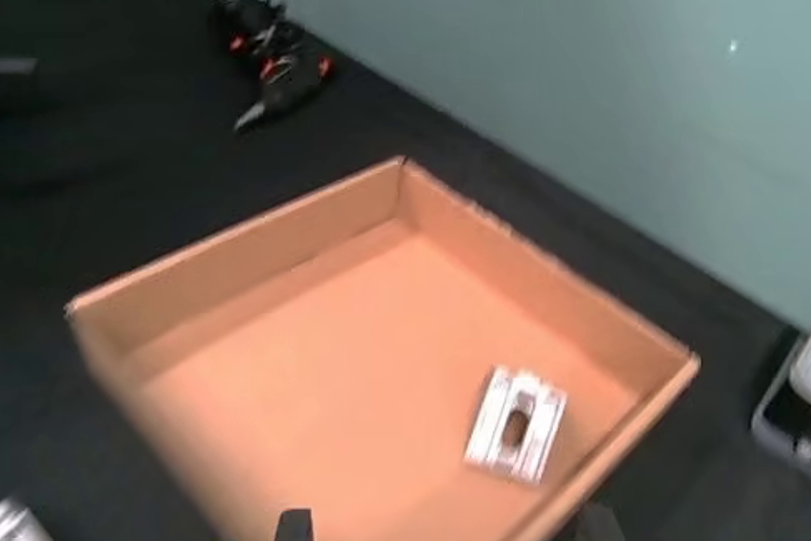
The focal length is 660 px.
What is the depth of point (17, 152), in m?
0.409
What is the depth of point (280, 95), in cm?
47.1
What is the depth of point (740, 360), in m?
0.366
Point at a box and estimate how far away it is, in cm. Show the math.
Position in the image: (303, 357)
Edge pixels: (209, 515), (538, 250)
Size in pixels = √((538 - 209)² + (515 - 250)²) = 422 px
True size ≈ 20.6 cm
Distance from the camera = focal length · true size / size in pixels = 660 · 20.6 / 422 = 32.2 cm
